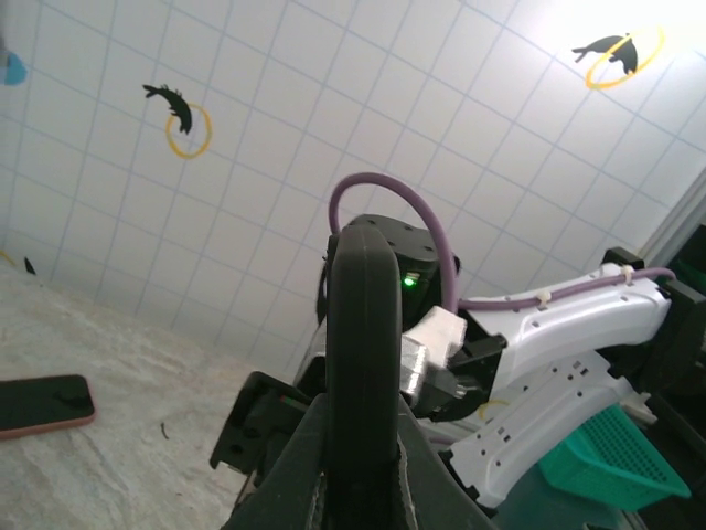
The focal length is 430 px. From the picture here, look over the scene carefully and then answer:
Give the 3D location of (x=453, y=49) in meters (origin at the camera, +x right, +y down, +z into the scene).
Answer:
(0.144, -0.306, 0.604)

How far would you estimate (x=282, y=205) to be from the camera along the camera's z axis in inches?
27.03

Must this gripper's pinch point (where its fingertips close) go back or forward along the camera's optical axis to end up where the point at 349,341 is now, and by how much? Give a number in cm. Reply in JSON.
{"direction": "back", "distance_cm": 2.8}

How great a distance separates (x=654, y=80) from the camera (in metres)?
0.62

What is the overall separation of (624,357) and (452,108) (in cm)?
40.5

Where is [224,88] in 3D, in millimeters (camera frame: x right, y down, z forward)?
(-184, -257, 621)

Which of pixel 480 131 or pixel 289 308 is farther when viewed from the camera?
pixel 289 308

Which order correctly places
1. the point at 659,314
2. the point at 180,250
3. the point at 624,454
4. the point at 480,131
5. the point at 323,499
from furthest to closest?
the point at 624,454
the point at 180,250
the point at 480,131
the point at 659,314
the point at 323,499

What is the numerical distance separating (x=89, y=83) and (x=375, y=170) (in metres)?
0.43

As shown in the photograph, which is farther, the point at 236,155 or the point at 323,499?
the point at 236,155

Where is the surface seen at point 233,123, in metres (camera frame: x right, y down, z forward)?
(-0.176, -0.213, 0.639)

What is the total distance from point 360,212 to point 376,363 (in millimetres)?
628

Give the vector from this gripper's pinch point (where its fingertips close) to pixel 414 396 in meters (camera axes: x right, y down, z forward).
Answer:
(0.021, 0.014, 0.061)

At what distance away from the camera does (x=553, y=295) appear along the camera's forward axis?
0.36 metres

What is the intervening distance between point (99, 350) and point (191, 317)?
184 millimetres

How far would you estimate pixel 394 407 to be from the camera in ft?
0.23

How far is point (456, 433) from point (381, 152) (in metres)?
0.52

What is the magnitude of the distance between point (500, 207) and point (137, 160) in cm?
57.1

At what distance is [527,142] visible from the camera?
0.65 m

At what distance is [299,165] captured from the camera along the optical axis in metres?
0.66

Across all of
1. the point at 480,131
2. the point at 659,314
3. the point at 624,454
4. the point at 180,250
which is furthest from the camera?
the point at 624,454

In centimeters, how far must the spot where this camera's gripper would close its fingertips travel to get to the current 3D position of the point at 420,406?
7.7

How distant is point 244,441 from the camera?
20.7cm

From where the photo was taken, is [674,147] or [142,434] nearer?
[142,434]

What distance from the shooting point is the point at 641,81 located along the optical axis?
62.2 centimetres

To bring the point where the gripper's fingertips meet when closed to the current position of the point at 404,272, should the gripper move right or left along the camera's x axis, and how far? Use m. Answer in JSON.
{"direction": "right", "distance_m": 0.028}

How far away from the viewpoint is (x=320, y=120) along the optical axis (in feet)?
2.10
